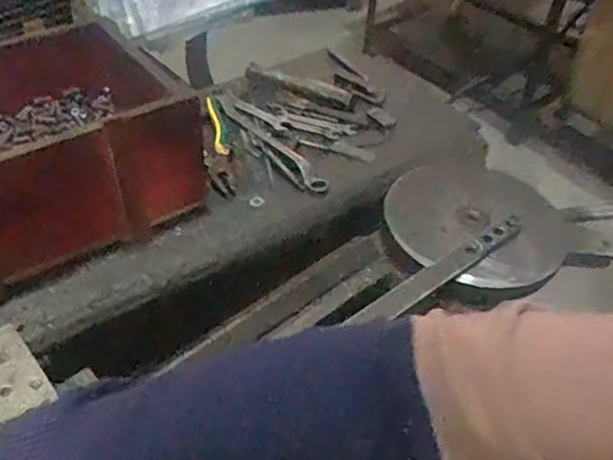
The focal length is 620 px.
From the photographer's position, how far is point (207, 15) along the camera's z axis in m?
0.90

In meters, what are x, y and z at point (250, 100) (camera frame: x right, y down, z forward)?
(-0.086, -0.198, 0.940)

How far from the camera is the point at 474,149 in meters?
0.88

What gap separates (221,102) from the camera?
2.965 feet

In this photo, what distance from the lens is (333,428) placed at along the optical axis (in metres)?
0.61

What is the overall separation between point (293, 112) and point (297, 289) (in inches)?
13.71

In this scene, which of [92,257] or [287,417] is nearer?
[287,417]

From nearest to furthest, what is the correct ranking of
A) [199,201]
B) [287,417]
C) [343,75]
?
[287,417]
[199,201]
[343,75]

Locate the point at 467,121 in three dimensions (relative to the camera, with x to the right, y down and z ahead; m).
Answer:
(0.221, -0.150, 0.877)

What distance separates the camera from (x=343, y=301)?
662mm

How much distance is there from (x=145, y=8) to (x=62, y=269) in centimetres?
44.1

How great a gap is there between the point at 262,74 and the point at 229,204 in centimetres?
29.8

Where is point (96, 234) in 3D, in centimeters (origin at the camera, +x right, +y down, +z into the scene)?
(-23.8, 0.5, 68.2)

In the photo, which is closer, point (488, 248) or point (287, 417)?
point (287, 417)

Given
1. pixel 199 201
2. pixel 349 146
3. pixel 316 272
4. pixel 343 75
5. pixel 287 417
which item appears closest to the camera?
pixel 287 417

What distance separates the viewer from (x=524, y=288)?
653mm

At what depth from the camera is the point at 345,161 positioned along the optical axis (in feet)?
2.75

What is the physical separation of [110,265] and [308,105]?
394 millimetres

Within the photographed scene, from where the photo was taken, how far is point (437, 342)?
0.34 m

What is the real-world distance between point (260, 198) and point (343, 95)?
245 millimetres

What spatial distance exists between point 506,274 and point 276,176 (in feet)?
0.99

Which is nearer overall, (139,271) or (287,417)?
(287,417)

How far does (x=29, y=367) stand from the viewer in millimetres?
479
